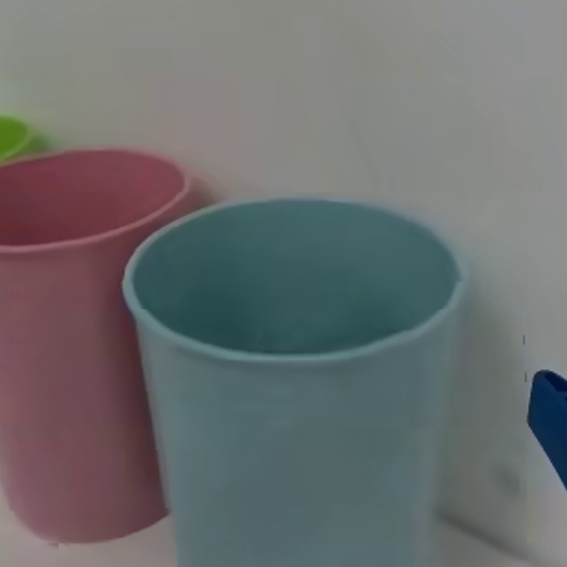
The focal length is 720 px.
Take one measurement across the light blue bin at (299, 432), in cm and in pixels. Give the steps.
Actual size ~ 14.3 cm
Edges: (162, 474), (446, 422)
Size in the image = sqrt((446 - 162)**2 + (474 - 422)**2) = 289 px
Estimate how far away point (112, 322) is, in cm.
41.4
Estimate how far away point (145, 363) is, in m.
0.34
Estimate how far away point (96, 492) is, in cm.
45.7
